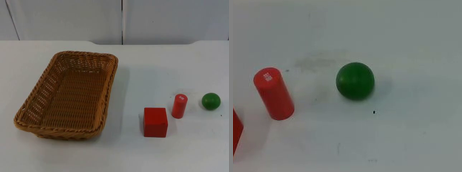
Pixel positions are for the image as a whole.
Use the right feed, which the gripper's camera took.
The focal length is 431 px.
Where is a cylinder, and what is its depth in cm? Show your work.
Location: (274, 94)
Endpoints: (262, 100), (286, 87)
Span in pixels = √((286 − 262)² + (100 − 87)²) = 27 px
Actual span ≈ 2.8 cm
Depth = focal length × actual span / span in pixels = 431 × 2.8 / 27 = 44.7 cm
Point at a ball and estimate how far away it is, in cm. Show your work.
Location: (355, 81)
Endpoints: (336, 81), (374, 81)
Span in pixels = 374 − 336 = 38 px
Actual span ≈ 4.3 cm
Depth = focal length × actual span / span in pixels = 431 × 4.3 / 38 = 48.8 cm
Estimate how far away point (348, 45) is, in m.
0.569
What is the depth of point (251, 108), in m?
0.508
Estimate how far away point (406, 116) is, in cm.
48.6
